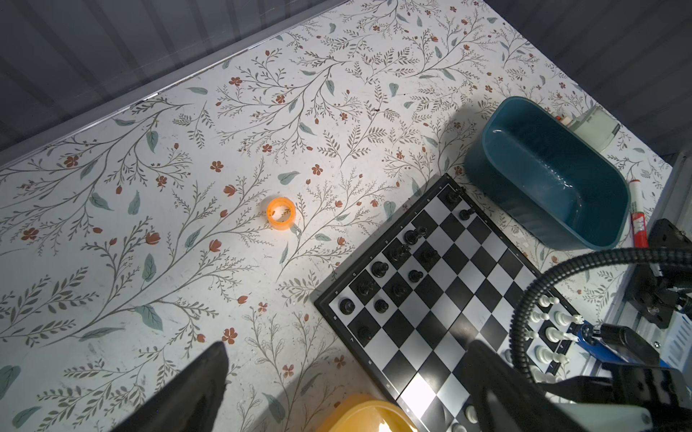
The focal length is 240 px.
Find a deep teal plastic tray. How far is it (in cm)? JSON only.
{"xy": [554, 168], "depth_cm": 44.9}
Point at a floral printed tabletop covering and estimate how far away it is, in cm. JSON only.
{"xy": [187, 149], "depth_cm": 34.6}
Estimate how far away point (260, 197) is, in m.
0.34
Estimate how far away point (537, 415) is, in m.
0.06
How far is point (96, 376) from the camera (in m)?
0.26
